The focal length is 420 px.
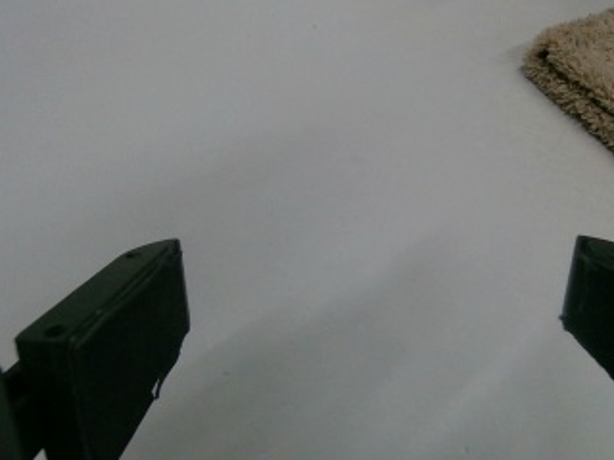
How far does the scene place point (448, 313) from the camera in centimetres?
13.8

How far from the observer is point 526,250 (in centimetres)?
15.3

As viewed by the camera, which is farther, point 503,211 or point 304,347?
point 503,211

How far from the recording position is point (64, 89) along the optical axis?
191 millimetres

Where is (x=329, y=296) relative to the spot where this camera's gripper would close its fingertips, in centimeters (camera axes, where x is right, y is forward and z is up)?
(-0.9, 2.8, -1.5)

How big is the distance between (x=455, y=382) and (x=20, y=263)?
147mm

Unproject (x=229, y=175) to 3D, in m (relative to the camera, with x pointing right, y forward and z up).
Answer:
(-0.031, 0.167, 0.022)

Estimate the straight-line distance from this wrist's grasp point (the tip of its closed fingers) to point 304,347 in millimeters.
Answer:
38

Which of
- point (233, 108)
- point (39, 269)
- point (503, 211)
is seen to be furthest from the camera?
point (233, 108)

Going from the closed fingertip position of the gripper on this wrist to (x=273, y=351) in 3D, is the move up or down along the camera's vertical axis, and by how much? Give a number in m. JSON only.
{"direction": "down", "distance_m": 0.030}

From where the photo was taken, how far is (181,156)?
172 millimetres

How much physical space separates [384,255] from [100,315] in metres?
0.103

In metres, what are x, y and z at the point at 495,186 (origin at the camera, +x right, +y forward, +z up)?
(0.079, 0.170, 0.018)

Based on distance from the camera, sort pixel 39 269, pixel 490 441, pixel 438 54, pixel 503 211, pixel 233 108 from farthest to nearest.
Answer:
pixel 438 54 → pixel 233 108 → pixel 503 211 → pixel 39 269 → pixel 490 441

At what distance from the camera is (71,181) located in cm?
16.3

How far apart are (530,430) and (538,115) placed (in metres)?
0.147

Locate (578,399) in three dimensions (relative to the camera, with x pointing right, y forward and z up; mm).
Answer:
(84, 124, -53)

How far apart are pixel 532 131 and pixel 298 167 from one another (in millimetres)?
113

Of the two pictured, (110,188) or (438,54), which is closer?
(110,188)

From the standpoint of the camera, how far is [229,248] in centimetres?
14.9

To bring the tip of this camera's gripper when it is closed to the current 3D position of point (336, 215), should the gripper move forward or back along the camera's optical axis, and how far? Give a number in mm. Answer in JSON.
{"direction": "forward", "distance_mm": 46}

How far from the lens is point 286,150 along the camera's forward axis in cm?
17.6

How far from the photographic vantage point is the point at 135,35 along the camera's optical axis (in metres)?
0.215

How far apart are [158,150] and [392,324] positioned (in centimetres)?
11.6

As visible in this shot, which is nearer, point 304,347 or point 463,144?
point 304,347

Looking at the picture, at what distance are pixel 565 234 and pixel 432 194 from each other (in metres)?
0.054

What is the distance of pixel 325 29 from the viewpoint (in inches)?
8.92
